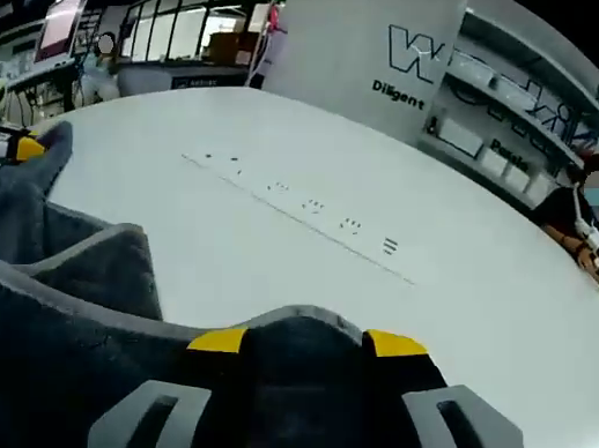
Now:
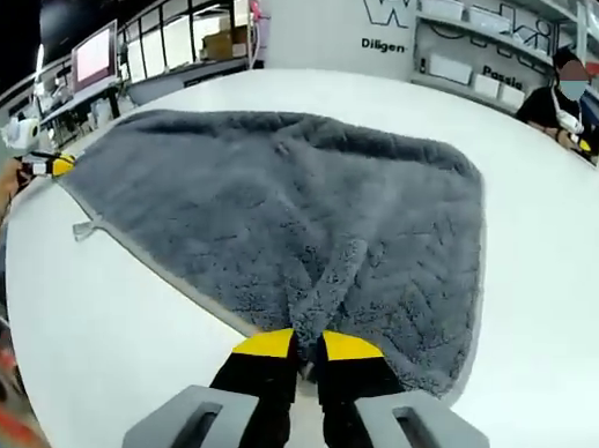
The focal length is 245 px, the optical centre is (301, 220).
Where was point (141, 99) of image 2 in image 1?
[127, 86]
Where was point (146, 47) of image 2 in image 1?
[155, 28]
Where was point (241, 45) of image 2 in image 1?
[246, 53]
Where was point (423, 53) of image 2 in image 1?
[436, 112]
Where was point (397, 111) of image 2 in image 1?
[463, 255]
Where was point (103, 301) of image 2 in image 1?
out of view
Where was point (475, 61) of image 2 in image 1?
[487, 133]
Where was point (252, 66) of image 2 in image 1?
[250, 80]
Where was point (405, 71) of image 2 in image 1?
[411, 126]
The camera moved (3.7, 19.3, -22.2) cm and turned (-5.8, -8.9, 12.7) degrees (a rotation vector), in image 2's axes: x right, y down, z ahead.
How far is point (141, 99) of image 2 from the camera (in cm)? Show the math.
Match in image 1: (127, 86)
Lens distortion: too large to triangulate
Estimated depth ≈ 211.6 cm
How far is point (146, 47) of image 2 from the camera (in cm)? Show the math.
Match in image 1: (155, 28)
Lens distortion: too large to triangulate
Estimated depth ≈ 348.7 cm
